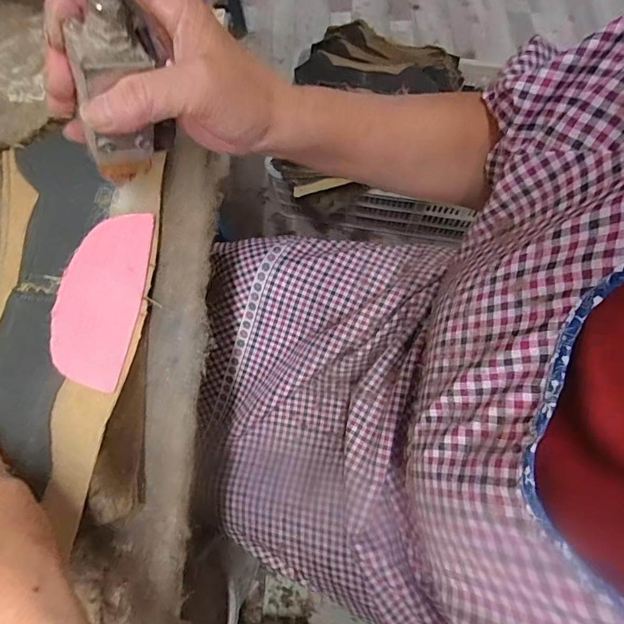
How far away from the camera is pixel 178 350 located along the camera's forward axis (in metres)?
0.303

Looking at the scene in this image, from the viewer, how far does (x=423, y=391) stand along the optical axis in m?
0.295

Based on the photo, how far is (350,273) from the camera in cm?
48.6

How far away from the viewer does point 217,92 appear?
0.209m

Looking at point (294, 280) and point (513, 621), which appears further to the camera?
point (294, 280)

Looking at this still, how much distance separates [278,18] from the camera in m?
1.338

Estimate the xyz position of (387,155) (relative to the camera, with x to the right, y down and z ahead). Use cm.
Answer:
(5.6, -11.6, 29.8)

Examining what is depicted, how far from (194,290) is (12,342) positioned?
0.419 ft

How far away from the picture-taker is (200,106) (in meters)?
0.209

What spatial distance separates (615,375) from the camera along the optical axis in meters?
0.199

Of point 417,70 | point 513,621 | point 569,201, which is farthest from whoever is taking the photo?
point 417,70

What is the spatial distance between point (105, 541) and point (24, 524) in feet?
0.272

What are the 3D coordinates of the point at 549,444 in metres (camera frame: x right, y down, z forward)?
(0.119, 0.066, 0.201)

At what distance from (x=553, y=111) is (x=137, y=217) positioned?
30.5 centimetres

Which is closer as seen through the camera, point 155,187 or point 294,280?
point 155,187

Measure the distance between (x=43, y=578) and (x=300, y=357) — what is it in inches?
12.87

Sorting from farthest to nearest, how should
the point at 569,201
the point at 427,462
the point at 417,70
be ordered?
the point at 417,70, the point at 427,462, the point at 569,201

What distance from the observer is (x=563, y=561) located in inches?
6.91

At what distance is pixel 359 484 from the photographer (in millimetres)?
417

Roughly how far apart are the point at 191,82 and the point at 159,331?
177 millimetres

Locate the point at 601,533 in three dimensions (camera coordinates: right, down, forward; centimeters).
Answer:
(12.2, 9.3, 16.9)

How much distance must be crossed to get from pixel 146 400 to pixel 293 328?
241mm
